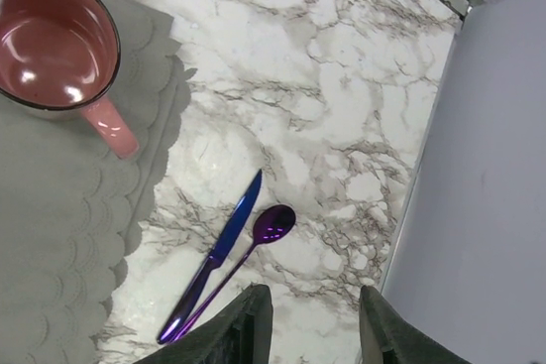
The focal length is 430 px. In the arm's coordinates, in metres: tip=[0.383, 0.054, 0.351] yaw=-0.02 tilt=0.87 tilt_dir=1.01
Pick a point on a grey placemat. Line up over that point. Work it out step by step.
Grey placemat: pixel (16, 253)
Spot straight below the gripper: (152, 215)
Offset right in the picture ≈ -0.115 m
Offset up in the picture ≈ -0.026 m
Picture right, in the arm's axes = (cos(yaw), sin(yaw)) = (cos(-0.02), sin(-0.02)) = (1.000, -0.020)
Picture up, in the arm's axes = (-sin(yaw), cos(yaw)) = (0.020, 1.000)
Move = offset right * picture right + offset up * picture up = -0.115 * (1.000, -0.020) + (-0.026) * (0.020, 1.000) = (-0.116, -0.024) m
Goal = tip + move = (0.383, 0.054) + (-0.116, -0.024) = (0.267, 0.030) m
Distance to move = sqrt((-0.116)^2 + (-0.024)^2) = 0.118 m
Lined up already (within 0.02 m)? 0.118 >= 0.02, so no
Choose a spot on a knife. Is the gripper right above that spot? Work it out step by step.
Knife: pixel (179, 322)
Spot straight below the gripper: (152, 215)
Offset right in the picture ≈ 0.020 m
Offset up in the picture ≈ -0.118 m
Picture right, in the arm's axes = (cos(yaw), sin(yaw)) = (cos(-0.02), sin(-0.02)) = (1.000, -0.020)
Picture up, in the arm's axes = (-sin(yaw), cos(yaw)) = (0.020, 1.000)
Move = offset right * picture right + offset up * picture up = 0.020 * (1.000, -0.020) + (-0.118) * (0.020, 1.000) = (0.018, -0.118) m
Goal = tip + move = (0.383, 0.054) + (0.018, -0.118) = (0.401, -0.064) m
Distance to move = sqrt(0.018^2 + (-0.118)^2) = 0.119 m
Lined up (within 0.02 m)? 0.119 >= 0.02, so no
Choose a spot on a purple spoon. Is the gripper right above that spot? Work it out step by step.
Purple spoon: pixel (275, 220)
Spot straight below the gripper: (152, 215)
Offset right in the picture ≈ 0.125 m
Offset up in the picture ≈ -0.012 m
Picture right, in the arm's axes = (cos(yaw), sin(yaw)) = (cos(-0.02), sin(-0.02)) = (1.000, -0.020)
Picture up, in the arm's axes = (-sin(yaw), cos(yaw)) = (0.020, 1.000)
Move = offset right * picture right + offset up * picture up = 0.125 * (1.000, -0.020) + (-0.012) * (0.020, 1.000) = (0.125, -0.015) m
Goal = tip + move = (0.383, 0.054) + (0.125, -0.015) = (0.508, 0.039) m
Distance to move = sqrt(0.125^2 + (-0.015)^2) = 0.126 m
Lined up (within 0.02 m)? 0.126 >= 0.02, so no
